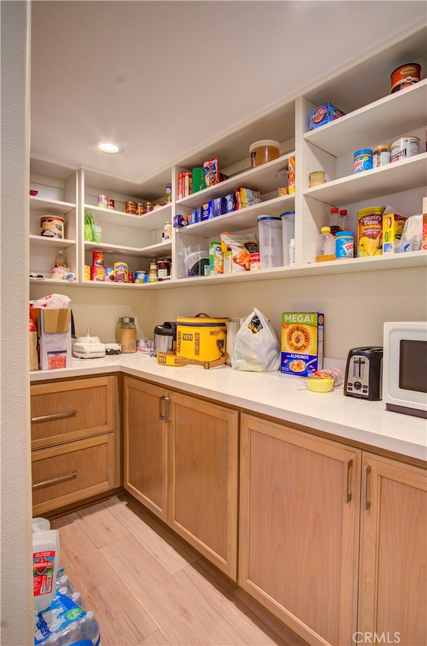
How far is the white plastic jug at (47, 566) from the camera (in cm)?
102.2
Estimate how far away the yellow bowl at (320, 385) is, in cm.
142.5
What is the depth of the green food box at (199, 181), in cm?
218.9
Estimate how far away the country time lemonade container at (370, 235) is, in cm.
141.1
